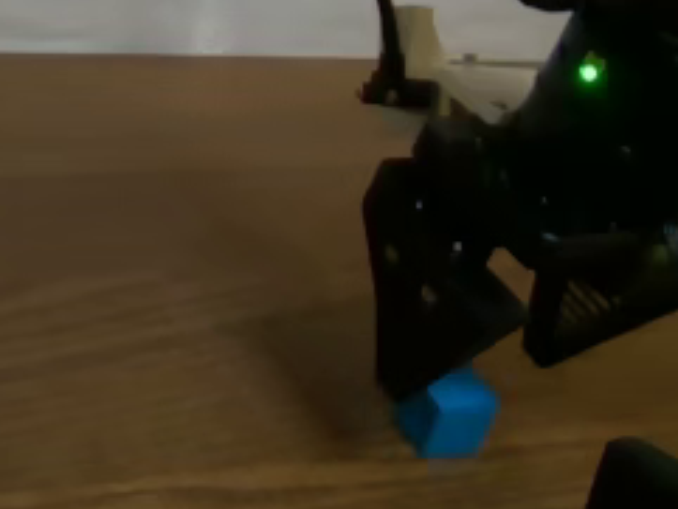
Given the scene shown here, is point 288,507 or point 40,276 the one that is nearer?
point 288,507

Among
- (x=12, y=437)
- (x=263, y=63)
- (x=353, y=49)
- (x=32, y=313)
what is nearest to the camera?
(x=12, y=437)

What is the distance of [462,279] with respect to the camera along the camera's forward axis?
332 millimetres

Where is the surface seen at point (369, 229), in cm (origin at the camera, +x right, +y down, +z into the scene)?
(1.0, -1.0, 35.3)

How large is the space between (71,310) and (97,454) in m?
0.084

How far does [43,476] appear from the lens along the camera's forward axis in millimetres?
322

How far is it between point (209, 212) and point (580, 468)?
0.216 m

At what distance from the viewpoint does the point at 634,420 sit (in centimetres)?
44.4

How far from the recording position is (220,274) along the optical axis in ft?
1.483

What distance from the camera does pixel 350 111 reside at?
2.144 ft

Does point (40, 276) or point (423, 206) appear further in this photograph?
point (40, 276)

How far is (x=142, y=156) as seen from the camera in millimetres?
530

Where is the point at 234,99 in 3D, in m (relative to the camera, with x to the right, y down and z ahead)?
(-0.072, -0.107, 0.627)

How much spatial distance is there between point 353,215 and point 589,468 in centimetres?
18.8

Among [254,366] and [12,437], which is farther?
[254,366]

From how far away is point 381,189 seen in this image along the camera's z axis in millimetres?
348

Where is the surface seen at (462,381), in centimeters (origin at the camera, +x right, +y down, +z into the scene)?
(4.6, 4.9, 38.7)

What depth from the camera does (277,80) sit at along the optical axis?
0.674 m

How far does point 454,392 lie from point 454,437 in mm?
18

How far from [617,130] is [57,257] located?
0.258 meters

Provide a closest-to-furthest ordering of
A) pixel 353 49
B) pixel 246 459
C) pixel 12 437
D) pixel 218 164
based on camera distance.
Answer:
1. pixel 12 437
2. pixel 246 459
3. pixel 218 164
4. pixel 353 49

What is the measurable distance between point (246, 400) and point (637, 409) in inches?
7.13

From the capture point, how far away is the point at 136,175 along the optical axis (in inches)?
20.06
